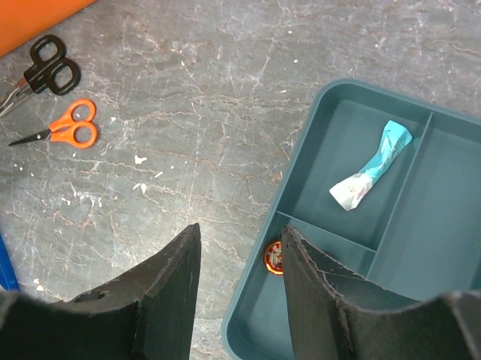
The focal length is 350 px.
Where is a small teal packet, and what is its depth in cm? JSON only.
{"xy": [350, 190], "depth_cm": 25.1}
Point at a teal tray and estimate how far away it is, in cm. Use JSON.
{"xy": [430, 236], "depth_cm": 25.0}
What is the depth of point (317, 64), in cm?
27.8
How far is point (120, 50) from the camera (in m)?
0.312
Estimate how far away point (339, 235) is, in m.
0.261
